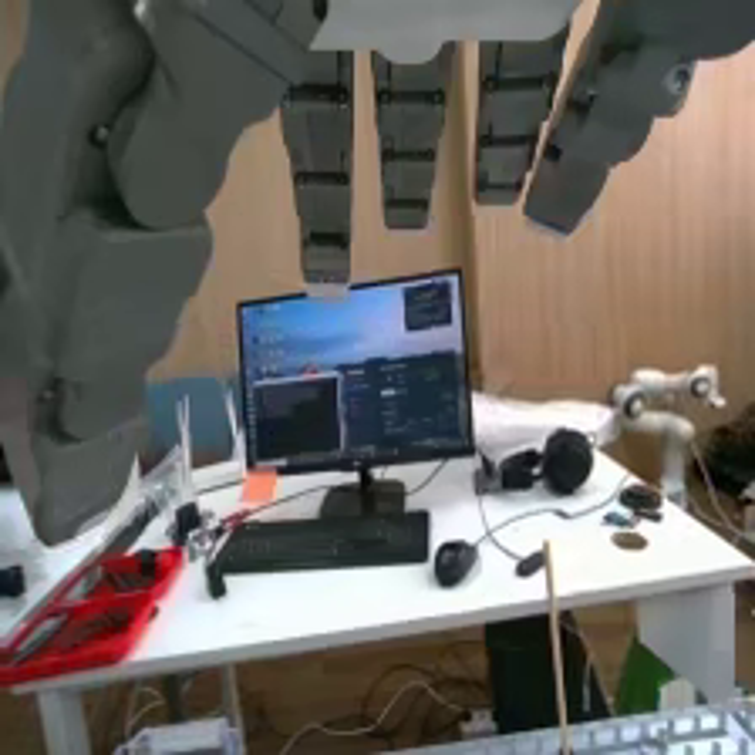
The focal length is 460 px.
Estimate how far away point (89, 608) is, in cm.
81.7
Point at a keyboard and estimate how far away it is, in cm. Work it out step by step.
Position in the image: (375, 537)
Endpoints: (219, 550), (425, 537)
Apparent size = √((425 - 219)² + (550 - 537)²) = 206 px
Physical size ≈ 42.9 cm
Distance = focal length · physical size / apparent size = 460 · 42.9 / 206 = 95.8 cm
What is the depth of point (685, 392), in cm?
254.9
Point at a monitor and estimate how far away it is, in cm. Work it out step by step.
Position in the image: (369, 379)
Endpoints: (242, 401), (468, 386)
Apparent size = √((468 - 242)² + (401 - 386)²) = 226 px
Physical size ≈ 53.9 cm
Distance = focal length · physical size / apparent size = 460 · 53.9 / 226 = 109.7 cm
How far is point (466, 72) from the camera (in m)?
2.577
